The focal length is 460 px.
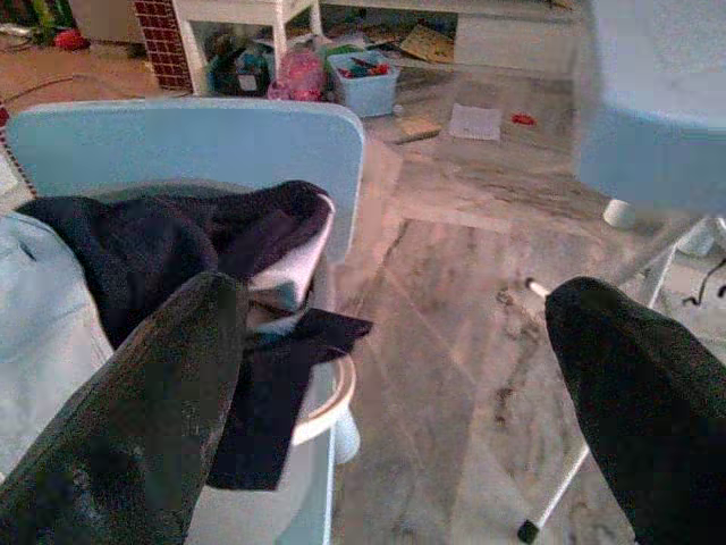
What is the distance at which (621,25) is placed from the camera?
269mm

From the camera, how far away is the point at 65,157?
0.488 meters

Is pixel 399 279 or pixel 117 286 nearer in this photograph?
pixel 117 286

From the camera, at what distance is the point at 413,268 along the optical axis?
48.59 inches

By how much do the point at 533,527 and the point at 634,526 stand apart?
82.6 centimetres

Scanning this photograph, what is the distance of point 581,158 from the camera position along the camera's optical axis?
22.7 cm

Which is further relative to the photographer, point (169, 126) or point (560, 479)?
point (560, 479)

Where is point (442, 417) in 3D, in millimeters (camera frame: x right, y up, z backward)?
(160, -301, -925)

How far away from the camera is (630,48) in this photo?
0.773 ft

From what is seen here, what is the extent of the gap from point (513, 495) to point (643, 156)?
0.782m

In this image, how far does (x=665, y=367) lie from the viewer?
67mm

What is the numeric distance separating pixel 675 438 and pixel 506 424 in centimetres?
92.9

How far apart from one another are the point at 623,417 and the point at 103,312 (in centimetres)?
24.7

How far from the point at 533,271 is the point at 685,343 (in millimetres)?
1220

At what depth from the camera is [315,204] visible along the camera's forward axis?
1.132 feet

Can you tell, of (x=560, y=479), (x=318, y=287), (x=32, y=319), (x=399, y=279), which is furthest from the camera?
(x=399, y=279)

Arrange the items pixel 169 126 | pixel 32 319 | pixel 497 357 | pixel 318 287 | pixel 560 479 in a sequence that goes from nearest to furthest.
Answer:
pixel 32 319
pixel 318 287
pixel 169 126
pixel 560 479
pixel 497 357

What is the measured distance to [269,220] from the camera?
11.99 inches

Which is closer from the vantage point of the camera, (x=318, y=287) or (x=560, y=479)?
(x=318, y=287)

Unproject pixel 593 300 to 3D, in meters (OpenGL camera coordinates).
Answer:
(0.043, -0.006, -0.086)

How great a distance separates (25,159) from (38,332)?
1.216ft

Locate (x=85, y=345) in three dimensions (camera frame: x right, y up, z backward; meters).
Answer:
(-0.140, -0.040, -0.231)

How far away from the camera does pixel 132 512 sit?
60 mm
